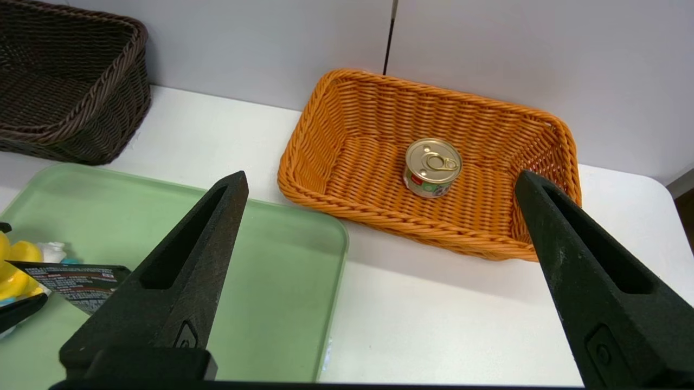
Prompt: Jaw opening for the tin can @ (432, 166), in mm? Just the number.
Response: 65

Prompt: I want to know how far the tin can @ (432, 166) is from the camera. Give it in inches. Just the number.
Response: 16.1

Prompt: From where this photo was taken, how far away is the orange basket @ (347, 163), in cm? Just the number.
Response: 45.0

